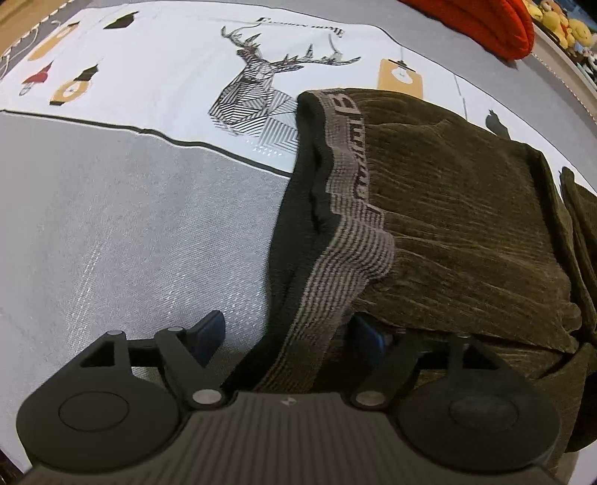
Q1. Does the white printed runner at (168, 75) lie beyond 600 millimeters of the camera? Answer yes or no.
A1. No.

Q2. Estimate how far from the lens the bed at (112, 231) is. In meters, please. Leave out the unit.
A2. 0.181

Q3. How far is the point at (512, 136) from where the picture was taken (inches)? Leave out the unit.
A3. 12.2

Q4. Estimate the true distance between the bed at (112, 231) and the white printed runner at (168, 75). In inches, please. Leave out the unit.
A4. 7.5

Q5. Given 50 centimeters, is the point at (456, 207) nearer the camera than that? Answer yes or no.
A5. Yes.

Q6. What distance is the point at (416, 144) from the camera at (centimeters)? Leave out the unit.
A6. 21.9

